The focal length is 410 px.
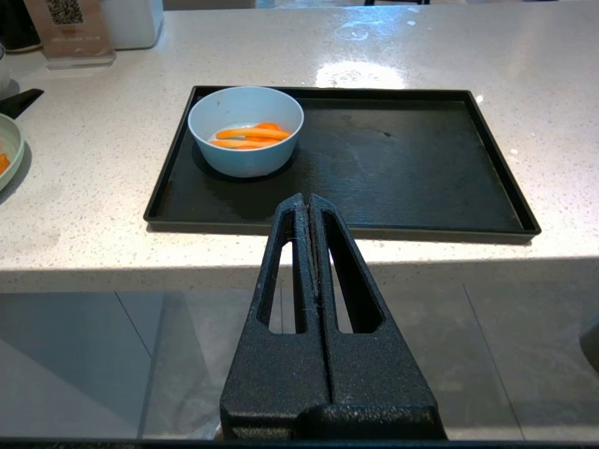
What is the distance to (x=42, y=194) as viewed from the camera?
1.338ft

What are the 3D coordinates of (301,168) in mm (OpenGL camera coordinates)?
(1, 61, -444)

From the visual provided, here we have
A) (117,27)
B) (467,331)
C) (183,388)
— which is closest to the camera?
(117,27)

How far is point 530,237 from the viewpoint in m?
0.382

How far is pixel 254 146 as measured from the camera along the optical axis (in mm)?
442

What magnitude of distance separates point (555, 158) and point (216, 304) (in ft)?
3.236

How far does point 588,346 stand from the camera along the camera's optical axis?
3.886 feet

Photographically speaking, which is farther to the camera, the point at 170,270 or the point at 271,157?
the point at 271,157

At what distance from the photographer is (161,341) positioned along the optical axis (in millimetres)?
1149

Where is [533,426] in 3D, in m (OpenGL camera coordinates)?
(0.593, -0.515, -1.059)

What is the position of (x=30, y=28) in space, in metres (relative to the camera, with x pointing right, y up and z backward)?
(-0.419, 0.307, -0.604)

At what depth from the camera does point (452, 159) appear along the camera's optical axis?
46.5 cm

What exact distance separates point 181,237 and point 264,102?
0.192 metres

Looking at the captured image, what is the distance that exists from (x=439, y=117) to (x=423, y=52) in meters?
0.200

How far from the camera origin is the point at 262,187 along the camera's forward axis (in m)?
0.421

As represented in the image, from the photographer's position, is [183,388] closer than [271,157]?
No

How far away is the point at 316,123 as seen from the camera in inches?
19.89

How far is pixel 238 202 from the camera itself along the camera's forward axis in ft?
1.323

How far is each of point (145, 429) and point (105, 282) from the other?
32.00 inches

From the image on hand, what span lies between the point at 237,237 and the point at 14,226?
0.725ft

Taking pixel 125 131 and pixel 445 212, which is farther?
pixel 125 131

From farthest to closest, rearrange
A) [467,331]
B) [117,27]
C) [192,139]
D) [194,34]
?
[467,331]
[194,34]
[117,27]
[192,139]

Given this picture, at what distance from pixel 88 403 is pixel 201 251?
0.488m
